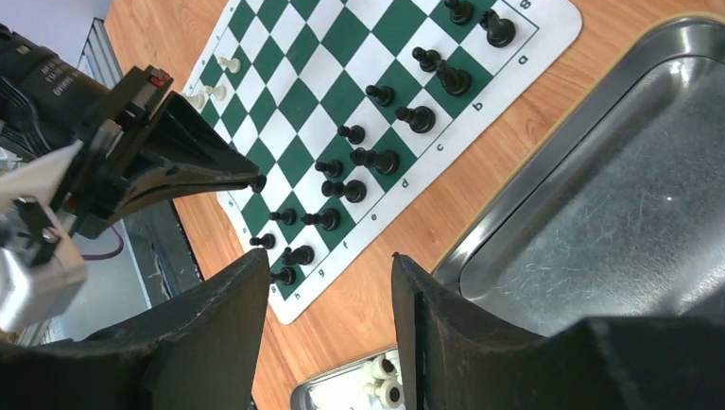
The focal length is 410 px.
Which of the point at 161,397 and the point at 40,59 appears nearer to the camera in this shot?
the point at 161,397

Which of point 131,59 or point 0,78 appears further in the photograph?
point 131,59

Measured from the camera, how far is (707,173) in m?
0.202

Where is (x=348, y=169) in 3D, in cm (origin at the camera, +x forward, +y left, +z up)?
(34.0, 1.2, 3.0)

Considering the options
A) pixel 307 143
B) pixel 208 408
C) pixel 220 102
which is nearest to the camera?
pixel 208 408

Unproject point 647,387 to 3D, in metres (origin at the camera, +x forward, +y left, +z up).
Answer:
(0.031, -0.022, -0.014)

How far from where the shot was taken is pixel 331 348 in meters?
0.343

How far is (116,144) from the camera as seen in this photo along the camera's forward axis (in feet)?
0.634

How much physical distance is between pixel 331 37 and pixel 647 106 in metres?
0.246

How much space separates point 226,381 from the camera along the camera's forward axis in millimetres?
94

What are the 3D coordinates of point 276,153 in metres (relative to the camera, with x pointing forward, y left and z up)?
(0.395, 0.085, 0.050)

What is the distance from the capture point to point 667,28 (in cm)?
17.3

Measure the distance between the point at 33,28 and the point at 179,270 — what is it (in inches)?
21.74

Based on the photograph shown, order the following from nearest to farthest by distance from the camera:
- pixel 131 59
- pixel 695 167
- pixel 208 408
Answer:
pixel 208 408 < pixel 695 167 < pixel 131 59

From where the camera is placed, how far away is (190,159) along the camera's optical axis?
25.9cm

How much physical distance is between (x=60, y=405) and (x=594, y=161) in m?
0.250

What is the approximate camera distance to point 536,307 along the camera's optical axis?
9.61 inches

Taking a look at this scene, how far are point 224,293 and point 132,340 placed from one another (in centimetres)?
3.2

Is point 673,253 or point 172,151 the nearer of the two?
point 673,253

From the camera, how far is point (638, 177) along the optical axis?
8.59 inches

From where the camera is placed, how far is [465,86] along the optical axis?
10.91 inches

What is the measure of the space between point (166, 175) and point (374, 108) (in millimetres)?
167

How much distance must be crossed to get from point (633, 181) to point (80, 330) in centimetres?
83.0
